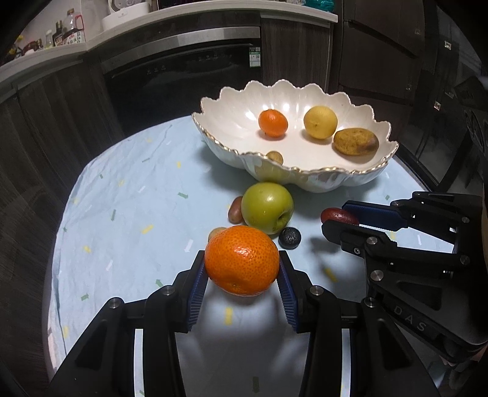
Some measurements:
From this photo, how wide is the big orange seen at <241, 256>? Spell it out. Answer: Four centimetres
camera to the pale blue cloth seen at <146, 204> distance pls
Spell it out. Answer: Twenty-one centimetres
